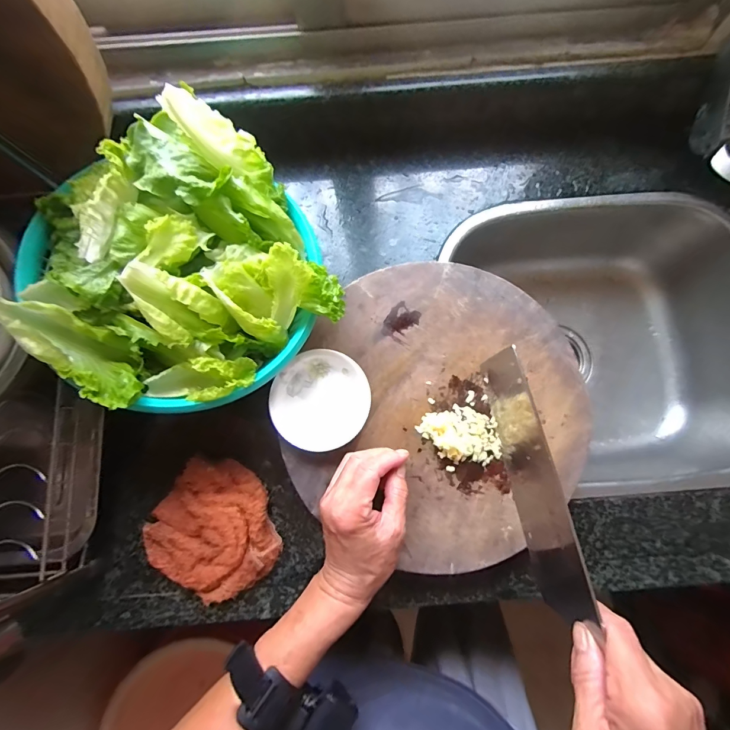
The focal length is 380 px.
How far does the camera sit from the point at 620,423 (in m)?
0.570

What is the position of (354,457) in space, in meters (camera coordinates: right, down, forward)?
(-0.008, 0.082, 0.340)

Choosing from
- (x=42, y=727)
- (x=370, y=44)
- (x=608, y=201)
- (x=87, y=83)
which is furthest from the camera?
(x=42, y=727)

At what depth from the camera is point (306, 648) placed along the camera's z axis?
0.297m

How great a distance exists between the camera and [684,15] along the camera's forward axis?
1.247 ft

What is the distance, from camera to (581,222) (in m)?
0.491

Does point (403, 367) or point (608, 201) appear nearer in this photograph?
point (403, 367)

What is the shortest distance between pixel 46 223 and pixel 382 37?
14.93 inches

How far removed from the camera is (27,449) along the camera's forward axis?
1.426ft

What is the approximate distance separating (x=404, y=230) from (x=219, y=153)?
0.223 metres

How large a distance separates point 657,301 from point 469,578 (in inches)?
19.80

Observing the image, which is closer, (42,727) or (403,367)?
(403,367)

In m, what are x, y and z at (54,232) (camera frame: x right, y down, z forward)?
(-0.265, -0.114, 0.334)

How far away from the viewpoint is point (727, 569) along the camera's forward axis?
0.375 m

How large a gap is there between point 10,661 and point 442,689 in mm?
392

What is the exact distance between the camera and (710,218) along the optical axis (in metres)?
0.438

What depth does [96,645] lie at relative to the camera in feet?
2.407

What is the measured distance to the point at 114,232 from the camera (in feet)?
1.000

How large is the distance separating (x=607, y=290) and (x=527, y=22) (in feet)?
1.281

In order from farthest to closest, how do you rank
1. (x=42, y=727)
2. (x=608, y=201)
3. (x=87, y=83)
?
1. (x=42, y=727)
2. (x=608, y=201)
3. (x=87, y=83)

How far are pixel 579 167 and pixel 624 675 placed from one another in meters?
0.509

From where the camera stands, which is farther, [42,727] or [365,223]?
[42,727]

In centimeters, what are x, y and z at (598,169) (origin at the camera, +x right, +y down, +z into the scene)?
(29.5, -24.7, 46.0)
